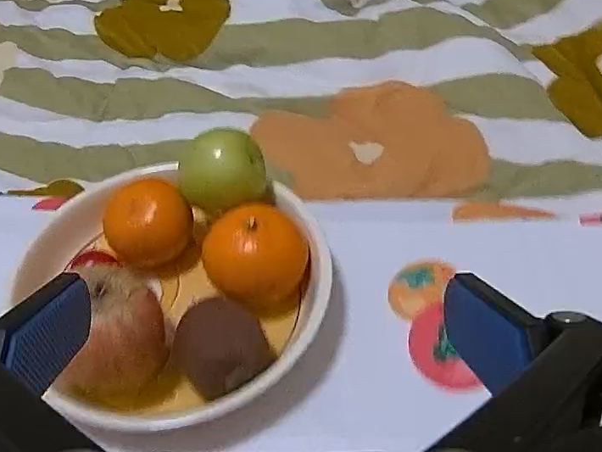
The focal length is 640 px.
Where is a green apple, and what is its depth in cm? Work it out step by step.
Pixel: (221, 171)
Edge pixels: (179, 184), (262, 154)
Apparent span = sqrt((262 - 179)^2 + (184 - 154)^2) = 88 px
Physical span ≈ 5.5 cm
Distance = focal length * physical span / apparent span = 640 * 5.5 / 88 = 40.0 cm
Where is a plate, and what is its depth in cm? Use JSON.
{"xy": [151, 416], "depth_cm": 28.8}
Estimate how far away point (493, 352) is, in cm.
10.7
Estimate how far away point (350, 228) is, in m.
0.42
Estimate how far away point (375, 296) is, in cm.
37.2
